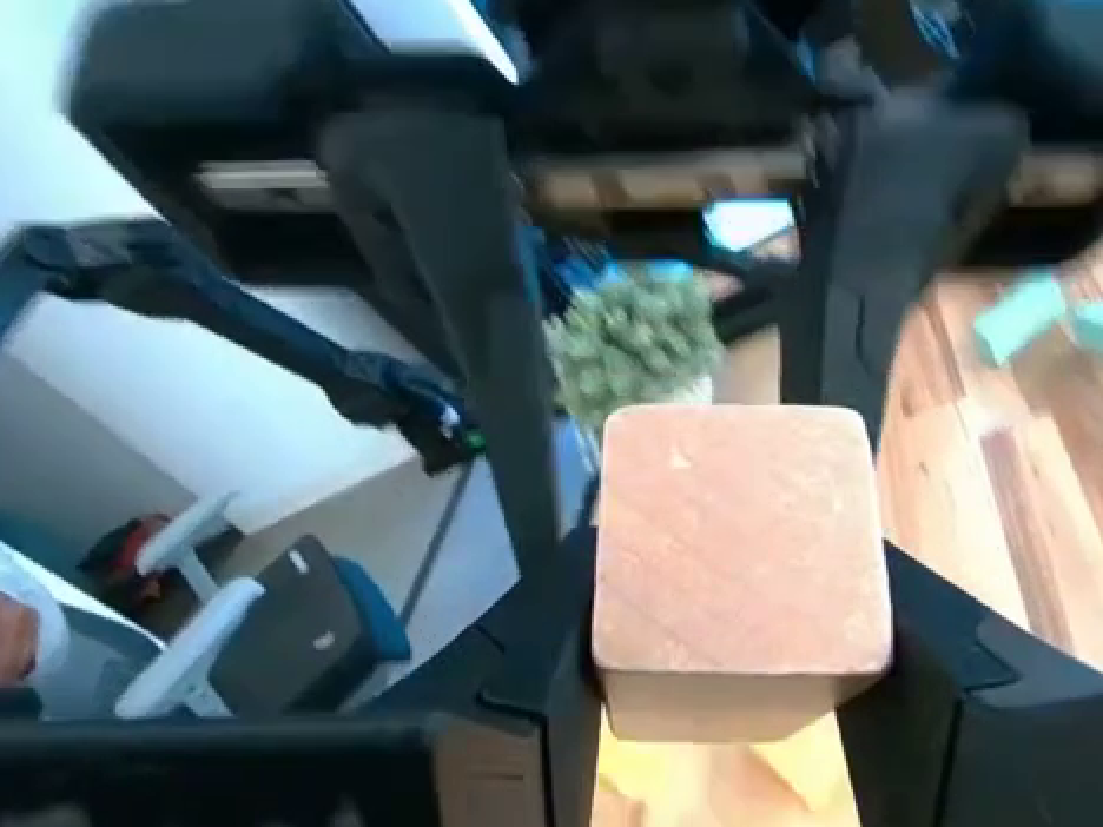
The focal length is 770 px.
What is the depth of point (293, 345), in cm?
76.0
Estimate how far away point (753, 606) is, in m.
0.074
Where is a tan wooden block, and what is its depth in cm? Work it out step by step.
Location: (741, 552)
Edges: (595, 573), (887, 573)
Apparent size = 887 - 595 = 292 px
Actual size ~ 2.9 cm
Depth = focal length * actual size / apparent size = 770 * 2.9 / 292 = 7.6 cm
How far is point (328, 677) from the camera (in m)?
1.263
